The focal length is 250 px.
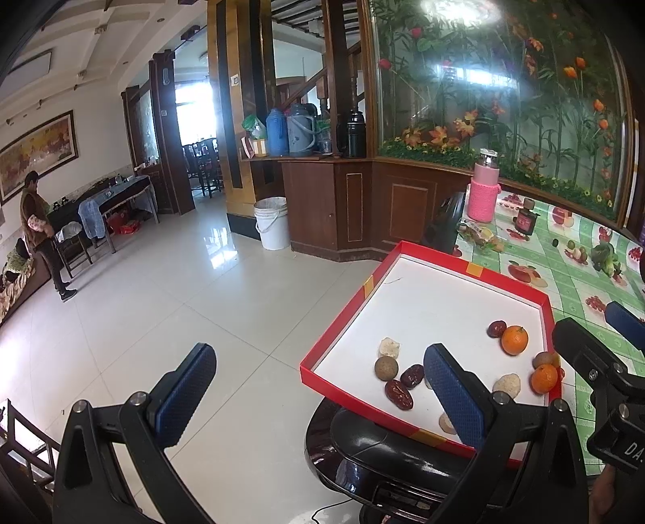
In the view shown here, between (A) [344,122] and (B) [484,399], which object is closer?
(B) [484,399]

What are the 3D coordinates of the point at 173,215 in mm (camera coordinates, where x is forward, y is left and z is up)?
(3109, 2132, 825)

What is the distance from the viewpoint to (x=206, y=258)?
78.15 inches

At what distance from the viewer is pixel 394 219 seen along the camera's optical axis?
1.56m

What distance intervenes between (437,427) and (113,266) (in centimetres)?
303.4

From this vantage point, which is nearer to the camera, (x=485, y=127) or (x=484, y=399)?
(x=484, y=399)

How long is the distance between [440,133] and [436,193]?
0.37 m

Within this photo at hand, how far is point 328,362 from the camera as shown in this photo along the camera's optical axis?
231mm

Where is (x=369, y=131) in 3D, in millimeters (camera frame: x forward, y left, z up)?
(1330, -301, 867)

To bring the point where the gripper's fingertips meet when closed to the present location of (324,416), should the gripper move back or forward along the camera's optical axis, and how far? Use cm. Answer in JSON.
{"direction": "forward", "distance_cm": 8.0}

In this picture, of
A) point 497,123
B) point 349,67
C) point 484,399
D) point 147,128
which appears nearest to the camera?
point 484,399

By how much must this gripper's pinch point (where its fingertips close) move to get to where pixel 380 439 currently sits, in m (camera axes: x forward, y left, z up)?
(0.038, -0.050, -0.103)

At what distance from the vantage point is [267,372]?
1070 millimetres

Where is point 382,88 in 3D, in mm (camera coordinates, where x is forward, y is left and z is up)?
(1188, -385, 1137)

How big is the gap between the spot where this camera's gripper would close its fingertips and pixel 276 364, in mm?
1073

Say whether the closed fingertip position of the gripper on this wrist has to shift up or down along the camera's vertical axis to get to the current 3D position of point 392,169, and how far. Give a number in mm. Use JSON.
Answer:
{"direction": "up", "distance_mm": 664}

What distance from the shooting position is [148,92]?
2.40 m

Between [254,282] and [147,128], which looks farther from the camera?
[147,128]

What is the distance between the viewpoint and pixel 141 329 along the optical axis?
129.3cm

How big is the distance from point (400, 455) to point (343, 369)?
0.10 meters

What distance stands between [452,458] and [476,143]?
5.060 feet

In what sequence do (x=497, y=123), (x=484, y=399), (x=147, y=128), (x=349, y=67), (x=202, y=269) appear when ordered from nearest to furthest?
(x=484, y=399) → (x=497, y=123) → (x=349, y=67) → (x=202, y=269) → (x=147, y=128)

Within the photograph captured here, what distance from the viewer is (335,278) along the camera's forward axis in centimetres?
164.4

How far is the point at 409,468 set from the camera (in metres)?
0.14

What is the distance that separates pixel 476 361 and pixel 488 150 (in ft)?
1.68

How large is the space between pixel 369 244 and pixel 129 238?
3109mm

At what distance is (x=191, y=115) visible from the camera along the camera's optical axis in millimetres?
3476
